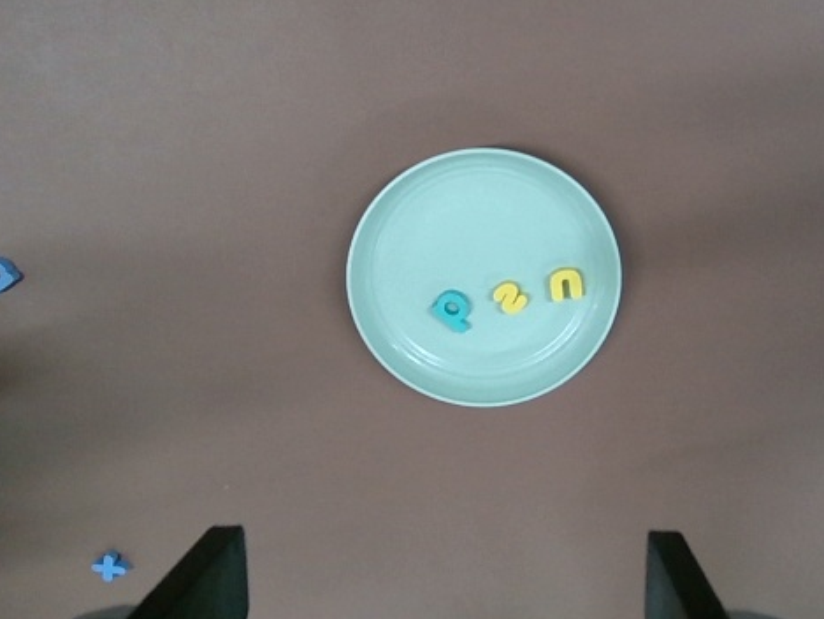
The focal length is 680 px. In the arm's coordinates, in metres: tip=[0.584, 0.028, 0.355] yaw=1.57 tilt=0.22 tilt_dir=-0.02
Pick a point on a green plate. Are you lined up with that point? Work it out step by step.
Green plate: at (459, 217)
Where the gripper would land: (478, 218)
Error right in the picture ≈ -0.014 m
Error up in the picture ≈ 0.002 m
Picture right, in the arm's axes = (cos(yaw), sin(yaw)) = (cos(1.57), sin(1.57)) = (0.001, 1.000)
Picture up, in the arm's axes = (-sin(yaw), cos(yaw)) = (-1.000, 0.001)
Move = error right * picture right + error up * picture up = -0.014 * (0.001, 1.000) + 0.002 * (-1.000, 0.001) = (-0.002, -0.014) m
New position = tip + move = (0.584, 0.028) + (-0.002, -0.014) = (0.582, 0.014) m
Length of the move = sqrt((-0.002)^2 + (-0.014)^2) = 0.014 m
Lined up (within 0.02 m)? 0.014 < 0.02, so yes
